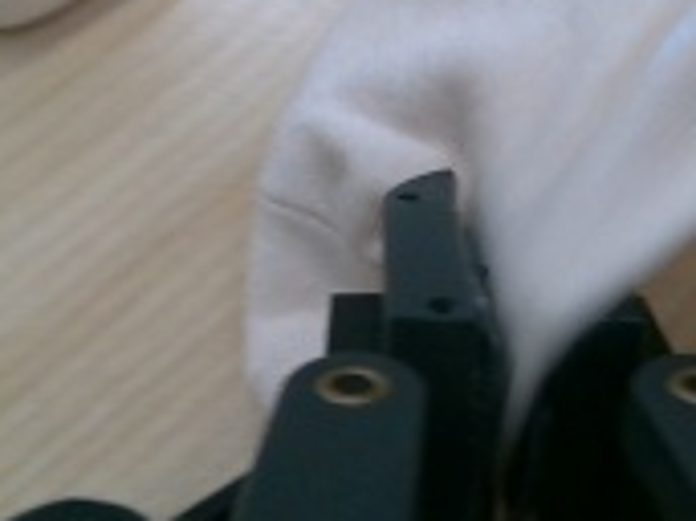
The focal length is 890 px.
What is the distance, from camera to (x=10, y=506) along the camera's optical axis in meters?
0.134

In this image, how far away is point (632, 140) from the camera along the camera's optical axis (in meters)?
0.090

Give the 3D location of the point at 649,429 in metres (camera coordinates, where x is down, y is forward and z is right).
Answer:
(0.013, 0.070, 0.024)

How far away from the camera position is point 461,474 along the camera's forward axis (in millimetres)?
80

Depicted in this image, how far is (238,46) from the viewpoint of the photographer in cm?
16.5

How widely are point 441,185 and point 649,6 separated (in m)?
0.033

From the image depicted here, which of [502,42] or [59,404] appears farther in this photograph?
[59,404]

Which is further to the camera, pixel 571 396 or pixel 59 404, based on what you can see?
pixel 59 404

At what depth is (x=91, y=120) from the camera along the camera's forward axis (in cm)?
16.8

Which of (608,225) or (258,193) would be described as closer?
(608,225)

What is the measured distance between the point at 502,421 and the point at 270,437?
0.027 m

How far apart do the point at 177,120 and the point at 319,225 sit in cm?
5.0

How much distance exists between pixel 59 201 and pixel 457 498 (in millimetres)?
106

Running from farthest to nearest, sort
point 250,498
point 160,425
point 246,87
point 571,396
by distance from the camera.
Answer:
point 246,87, point 160,425, point 571,396, point 250,498

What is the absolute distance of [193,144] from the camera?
0.514 ft

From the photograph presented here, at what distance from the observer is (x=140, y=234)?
0.495 feet

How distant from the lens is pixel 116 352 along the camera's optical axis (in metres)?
0.141

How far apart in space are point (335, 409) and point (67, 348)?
86mm

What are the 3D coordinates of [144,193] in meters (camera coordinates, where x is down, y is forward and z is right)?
(-0.012, 0.155, -0.035)

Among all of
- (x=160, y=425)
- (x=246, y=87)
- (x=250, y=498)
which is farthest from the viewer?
(x=246, y=87)

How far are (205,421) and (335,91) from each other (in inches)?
2.03

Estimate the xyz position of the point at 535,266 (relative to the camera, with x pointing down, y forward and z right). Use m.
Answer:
(0.001, 0.088, 0.019)

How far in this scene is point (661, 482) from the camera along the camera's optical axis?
6.8 centimetres
